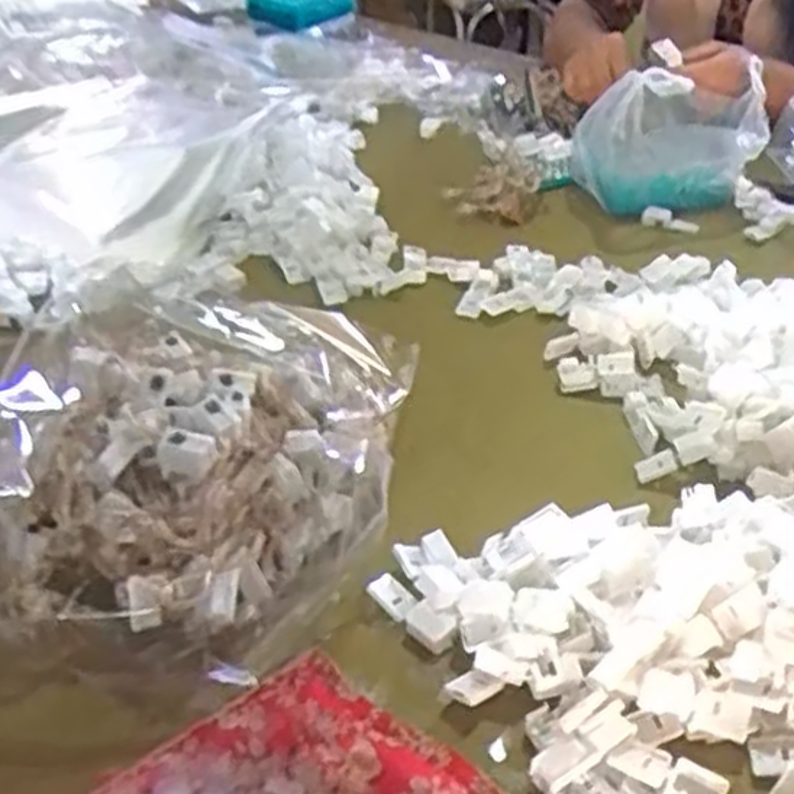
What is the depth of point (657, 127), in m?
0.91
